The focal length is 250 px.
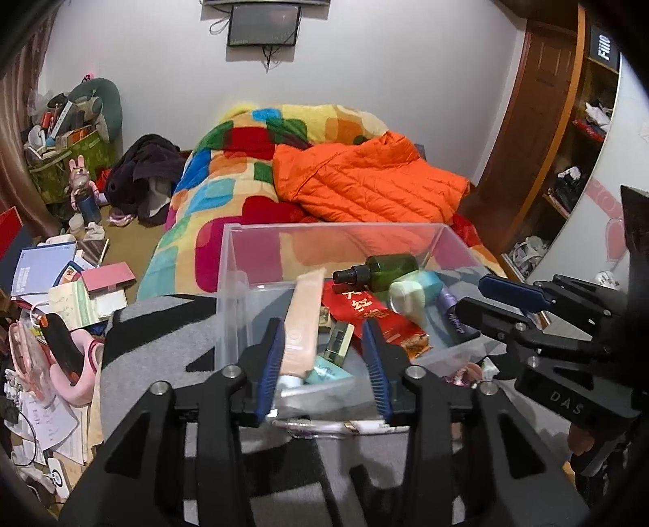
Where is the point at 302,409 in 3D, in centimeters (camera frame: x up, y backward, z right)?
(-10.3, -15.2, -1.6)

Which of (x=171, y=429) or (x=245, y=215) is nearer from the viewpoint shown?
(x=171, y=429)

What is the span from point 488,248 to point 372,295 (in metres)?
1.774

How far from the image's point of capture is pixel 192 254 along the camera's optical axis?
0.380m

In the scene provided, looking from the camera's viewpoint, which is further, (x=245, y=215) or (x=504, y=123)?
(x=504, y=123)

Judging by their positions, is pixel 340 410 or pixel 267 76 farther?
pixel 267 76

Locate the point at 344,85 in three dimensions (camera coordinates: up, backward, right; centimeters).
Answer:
(116.0, -134.3, 12.7)

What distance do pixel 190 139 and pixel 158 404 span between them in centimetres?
176.6

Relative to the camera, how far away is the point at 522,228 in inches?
46.70

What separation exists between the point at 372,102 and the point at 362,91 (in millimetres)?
119

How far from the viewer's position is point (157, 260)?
1.332 feet

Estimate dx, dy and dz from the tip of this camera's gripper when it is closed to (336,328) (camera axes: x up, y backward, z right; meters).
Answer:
(-0.022, -0.076, 0.010)

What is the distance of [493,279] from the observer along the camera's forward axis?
0.503ft

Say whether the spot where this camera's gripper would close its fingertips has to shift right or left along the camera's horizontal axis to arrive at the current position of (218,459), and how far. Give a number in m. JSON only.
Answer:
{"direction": "left", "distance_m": 0.026}

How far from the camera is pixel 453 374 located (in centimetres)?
20.0

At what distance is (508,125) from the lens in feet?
5.048

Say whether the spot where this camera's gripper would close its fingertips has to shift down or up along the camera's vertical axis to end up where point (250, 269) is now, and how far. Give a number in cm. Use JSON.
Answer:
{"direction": "up", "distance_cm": 2.6}

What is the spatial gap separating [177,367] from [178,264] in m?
0.249

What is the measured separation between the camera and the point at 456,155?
1910 millimetres

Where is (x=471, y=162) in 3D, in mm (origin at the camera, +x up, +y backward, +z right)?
(969, -1995, 1428)

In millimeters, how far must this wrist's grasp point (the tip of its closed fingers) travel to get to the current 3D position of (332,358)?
75

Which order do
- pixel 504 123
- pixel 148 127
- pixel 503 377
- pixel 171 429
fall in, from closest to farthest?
1. pixel 171 429
2. pixel 503 377
3. pixel 148 127
4. pixel 504 123

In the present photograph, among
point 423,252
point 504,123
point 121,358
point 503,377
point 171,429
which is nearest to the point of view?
point 171,429

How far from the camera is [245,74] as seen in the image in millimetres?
1149

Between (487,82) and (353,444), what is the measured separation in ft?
8.141

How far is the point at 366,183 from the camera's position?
53.3cm

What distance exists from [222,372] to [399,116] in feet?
6.439
